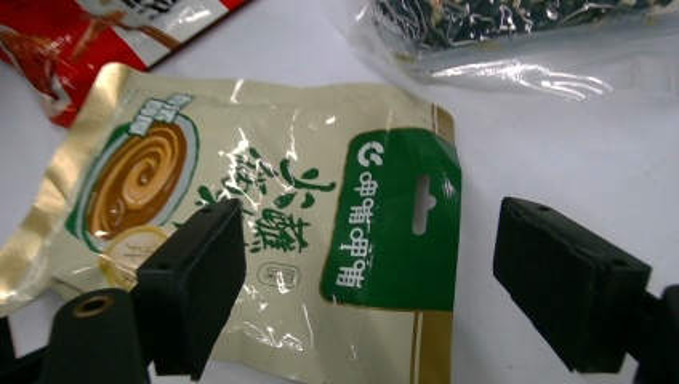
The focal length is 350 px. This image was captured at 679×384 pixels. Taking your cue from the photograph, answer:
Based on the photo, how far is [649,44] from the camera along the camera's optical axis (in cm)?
14.7

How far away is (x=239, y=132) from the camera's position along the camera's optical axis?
0.163 m

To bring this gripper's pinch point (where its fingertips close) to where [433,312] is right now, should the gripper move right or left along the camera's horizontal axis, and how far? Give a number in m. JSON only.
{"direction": "right", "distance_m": 0.019}

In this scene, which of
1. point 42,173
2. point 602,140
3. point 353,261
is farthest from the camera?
point 42,173

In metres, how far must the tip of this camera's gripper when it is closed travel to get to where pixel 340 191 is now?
0.034

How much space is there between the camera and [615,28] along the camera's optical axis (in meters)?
0.156

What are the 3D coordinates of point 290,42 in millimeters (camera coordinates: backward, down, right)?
(-196, -85, -27)

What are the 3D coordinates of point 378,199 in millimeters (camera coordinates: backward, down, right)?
(-135, 3, 15)

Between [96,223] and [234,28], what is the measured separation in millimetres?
135

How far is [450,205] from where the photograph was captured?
0.394ft

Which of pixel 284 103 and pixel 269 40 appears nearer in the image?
pixel 284 103

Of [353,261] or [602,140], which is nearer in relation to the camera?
[353,261]

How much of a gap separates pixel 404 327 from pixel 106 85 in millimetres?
181

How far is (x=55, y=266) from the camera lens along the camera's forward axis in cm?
13.1

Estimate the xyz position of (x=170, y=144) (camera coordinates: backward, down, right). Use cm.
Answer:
(-15.5, -2.1, -7.6)

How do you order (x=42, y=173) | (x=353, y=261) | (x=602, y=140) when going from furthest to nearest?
(x=42, y=173) > (x=602, y=140) > (x=353, y=261)

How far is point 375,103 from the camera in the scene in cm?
15.8

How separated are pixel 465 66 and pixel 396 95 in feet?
0.104

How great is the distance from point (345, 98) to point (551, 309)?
0.124 meters

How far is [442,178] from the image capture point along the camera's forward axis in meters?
0.127

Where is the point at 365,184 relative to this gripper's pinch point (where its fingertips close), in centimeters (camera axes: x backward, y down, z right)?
(-2.8, -0.9, 0.2)

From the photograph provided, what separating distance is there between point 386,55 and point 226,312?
13.5cm

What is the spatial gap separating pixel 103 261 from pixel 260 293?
5.9cm

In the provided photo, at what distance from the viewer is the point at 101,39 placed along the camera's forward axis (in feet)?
0.620

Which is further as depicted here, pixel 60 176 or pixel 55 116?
pixel 55 116

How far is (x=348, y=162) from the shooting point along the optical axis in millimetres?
150

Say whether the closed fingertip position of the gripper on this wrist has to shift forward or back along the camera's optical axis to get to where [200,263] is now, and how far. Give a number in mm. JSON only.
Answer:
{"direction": "back", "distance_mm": 44}
